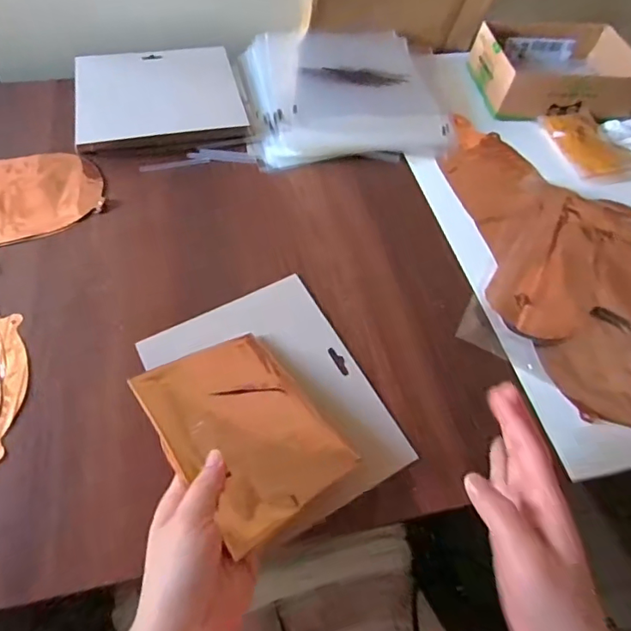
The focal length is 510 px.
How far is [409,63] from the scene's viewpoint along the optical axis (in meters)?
0.687

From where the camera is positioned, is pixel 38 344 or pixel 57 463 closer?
pixel 57 463

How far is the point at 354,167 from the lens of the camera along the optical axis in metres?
0.592

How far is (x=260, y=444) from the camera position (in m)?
0.388

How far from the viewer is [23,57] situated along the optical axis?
601 millimetres

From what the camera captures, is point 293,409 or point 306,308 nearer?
point 293,409

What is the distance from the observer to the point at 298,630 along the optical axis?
0.588 meters

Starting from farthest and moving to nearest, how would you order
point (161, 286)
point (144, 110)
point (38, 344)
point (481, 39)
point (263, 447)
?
point (481, 39) → point (144, 110) → point (161, 286) → point (38, 344) → point (263, 447)

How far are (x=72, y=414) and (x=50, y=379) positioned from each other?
3.8 centimetres

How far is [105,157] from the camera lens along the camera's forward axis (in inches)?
21.24

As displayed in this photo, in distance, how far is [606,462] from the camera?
46.1 centimetres

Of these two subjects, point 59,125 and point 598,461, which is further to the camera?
point 59,125

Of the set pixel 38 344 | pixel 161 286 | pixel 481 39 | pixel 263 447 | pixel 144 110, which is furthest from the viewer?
pixel 481 39

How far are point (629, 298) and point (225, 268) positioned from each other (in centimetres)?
40.4

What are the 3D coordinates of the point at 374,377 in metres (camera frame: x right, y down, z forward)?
(0.049, 0.049, 0.468)

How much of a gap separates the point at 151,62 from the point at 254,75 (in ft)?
0.449

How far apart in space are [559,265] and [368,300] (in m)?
0.200

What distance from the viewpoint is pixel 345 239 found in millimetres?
546

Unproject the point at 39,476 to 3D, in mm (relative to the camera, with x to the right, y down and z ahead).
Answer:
(-209, 117, 385)

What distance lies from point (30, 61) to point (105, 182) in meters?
0.266

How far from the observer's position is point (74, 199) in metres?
0.511

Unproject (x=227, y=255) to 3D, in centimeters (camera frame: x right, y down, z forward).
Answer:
(-9.2, -6.5, 50.7)

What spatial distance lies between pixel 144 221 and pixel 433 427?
0.340m
